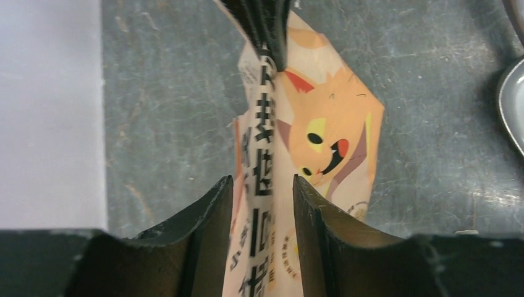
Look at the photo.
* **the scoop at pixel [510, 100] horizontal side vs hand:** right
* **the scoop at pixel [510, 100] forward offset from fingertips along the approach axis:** 9 centimetres
